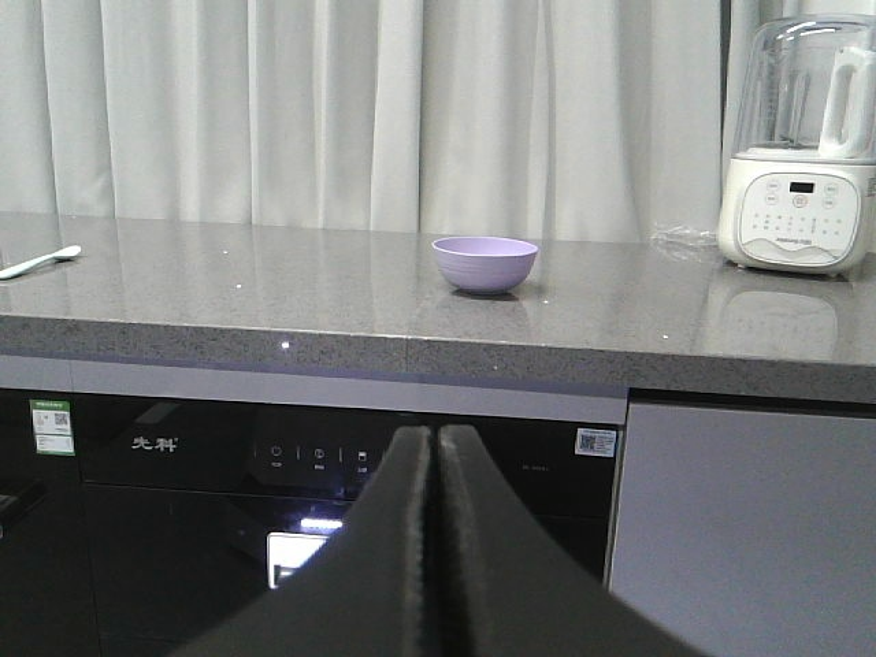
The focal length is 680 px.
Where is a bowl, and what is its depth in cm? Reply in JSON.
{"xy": [485, 266], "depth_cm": 80.3}
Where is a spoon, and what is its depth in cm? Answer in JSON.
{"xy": [69, 252], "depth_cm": 96.1}
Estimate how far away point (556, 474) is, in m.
0.729
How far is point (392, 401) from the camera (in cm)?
71.7
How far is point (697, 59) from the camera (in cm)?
119.6
